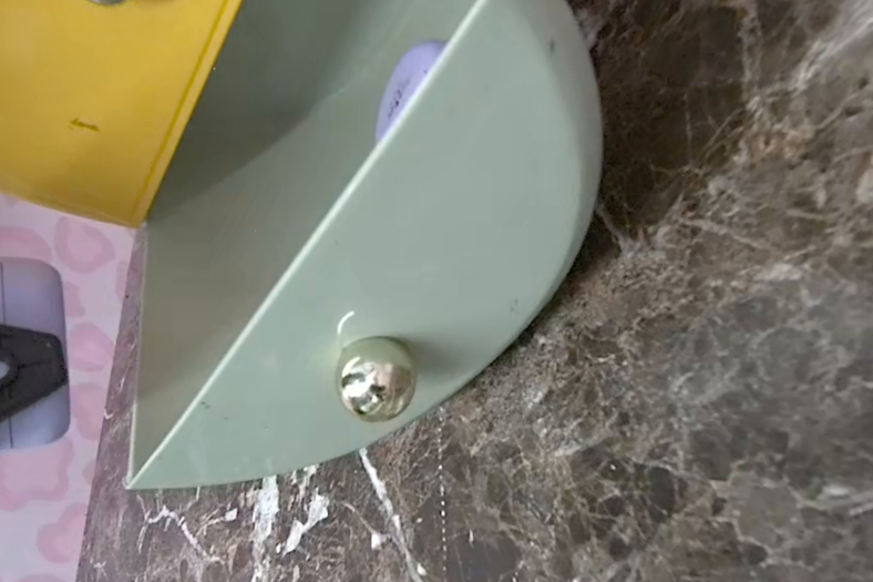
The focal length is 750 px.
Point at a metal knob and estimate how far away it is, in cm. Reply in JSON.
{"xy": [378, 376], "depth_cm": 20.3}
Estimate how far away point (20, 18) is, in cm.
23.0
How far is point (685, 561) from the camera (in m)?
0.183
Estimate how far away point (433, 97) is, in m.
0.142
